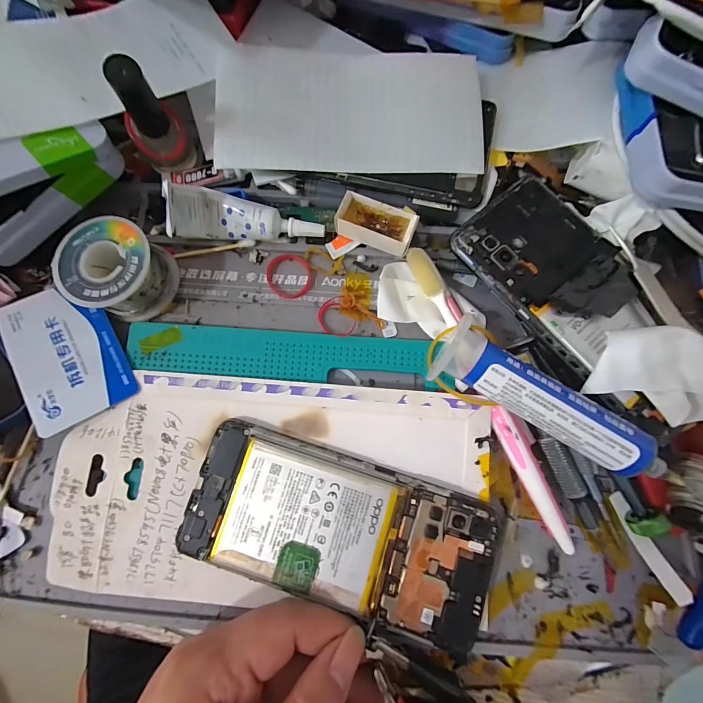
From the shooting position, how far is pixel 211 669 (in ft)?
0.408

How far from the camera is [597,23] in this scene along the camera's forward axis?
0.659 feet

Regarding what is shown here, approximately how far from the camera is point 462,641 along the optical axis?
155 mm

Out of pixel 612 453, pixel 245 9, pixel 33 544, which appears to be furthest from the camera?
pixel 245 9

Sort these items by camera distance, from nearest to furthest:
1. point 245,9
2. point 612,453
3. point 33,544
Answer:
point 612,453, point 33,544, point 245,9

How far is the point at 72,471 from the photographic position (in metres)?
0.176

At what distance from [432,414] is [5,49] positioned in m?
0.316

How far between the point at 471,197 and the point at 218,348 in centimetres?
18.2

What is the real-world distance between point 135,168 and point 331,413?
8.40 inches

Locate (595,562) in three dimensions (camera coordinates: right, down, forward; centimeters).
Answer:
(13.1, 11.4, 17.0)

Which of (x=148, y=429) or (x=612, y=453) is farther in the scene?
(x=148, y=429)

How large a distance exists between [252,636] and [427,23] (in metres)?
0.371

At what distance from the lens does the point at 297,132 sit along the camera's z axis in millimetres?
194

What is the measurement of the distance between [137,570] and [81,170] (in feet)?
0.742

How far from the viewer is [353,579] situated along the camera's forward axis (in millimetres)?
158

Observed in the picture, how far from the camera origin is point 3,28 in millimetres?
183

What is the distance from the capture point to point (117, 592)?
16.7 centimetres

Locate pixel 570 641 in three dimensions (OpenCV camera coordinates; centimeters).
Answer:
(11.3, 15.0, 16.3)

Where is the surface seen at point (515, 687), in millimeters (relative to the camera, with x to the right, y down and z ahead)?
(86, 175, 165)

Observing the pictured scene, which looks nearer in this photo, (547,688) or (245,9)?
(547,688)

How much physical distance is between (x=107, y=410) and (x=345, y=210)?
18.3 cm

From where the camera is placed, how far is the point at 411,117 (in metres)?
0.199
